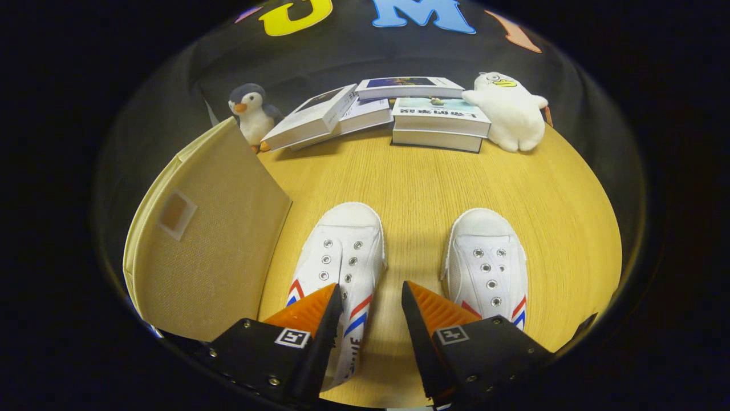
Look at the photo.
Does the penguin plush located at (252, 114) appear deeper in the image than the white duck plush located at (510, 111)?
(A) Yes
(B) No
(A) Yes
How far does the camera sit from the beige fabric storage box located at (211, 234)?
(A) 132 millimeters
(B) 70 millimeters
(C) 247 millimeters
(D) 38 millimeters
(A) 132 millimeters
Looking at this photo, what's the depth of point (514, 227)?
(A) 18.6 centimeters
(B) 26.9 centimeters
(A) 18.6 centimeters
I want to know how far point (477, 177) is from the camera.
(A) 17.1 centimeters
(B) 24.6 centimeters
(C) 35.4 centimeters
(B) 24.6 centimeters
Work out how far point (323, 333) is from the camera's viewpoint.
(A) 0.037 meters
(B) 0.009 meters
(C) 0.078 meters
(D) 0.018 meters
(C) 0.078 meters
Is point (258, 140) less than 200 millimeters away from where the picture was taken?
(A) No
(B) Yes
(A) No
